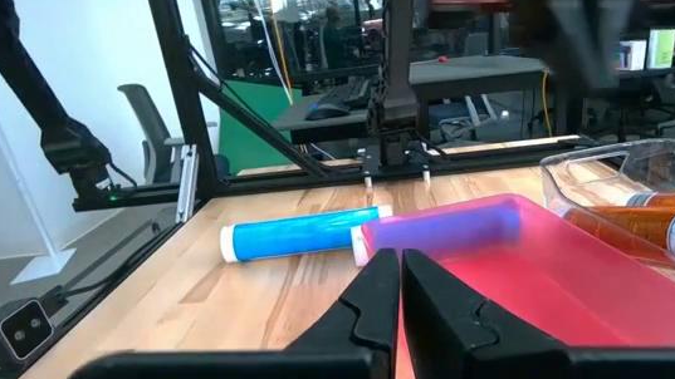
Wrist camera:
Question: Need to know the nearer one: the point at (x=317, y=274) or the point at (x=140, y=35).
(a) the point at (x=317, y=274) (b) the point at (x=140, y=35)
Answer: a

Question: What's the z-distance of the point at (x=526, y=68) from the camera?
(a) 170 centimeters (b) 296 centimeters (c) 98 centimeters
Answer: c

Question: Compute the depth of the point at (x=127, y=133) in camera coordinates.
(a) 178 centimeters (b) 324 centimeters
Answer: b

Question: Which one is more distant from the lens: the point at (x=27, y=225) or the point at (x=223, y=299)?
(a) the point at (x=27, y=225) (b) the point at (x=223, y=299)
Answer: a

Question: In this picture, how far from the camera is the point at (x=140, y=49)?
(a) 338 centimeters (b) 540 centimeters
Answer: a

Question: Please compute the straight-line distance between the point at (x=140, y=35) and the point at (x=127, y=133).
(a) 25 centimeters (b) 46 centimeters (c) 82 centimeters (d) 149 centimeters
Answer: c

